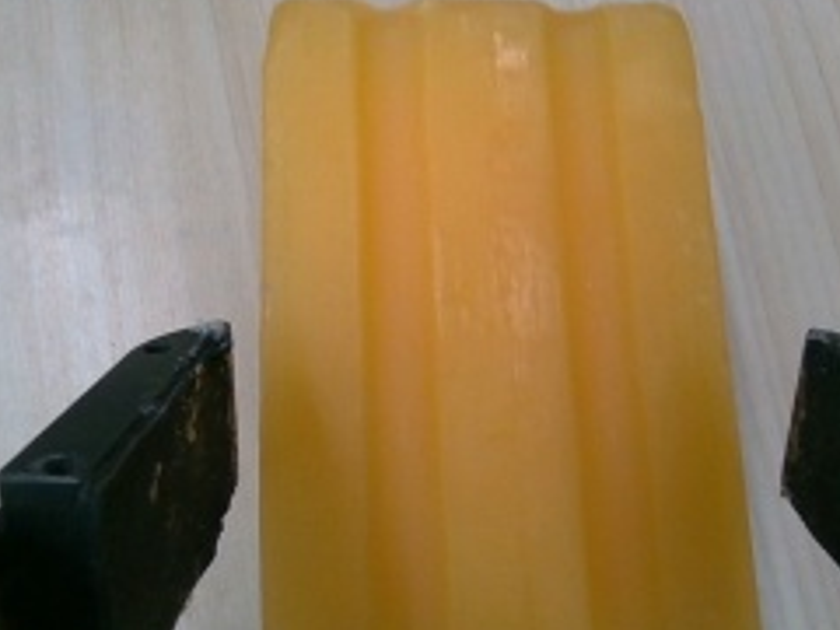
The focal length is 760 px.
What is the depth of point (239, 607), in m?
0.18
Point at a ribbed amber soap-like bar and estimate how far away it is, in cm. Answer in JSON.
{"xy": [505, 547], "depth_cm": 10.7}
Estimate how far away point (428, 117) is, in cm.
12.2
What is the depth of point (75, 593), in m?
0.07
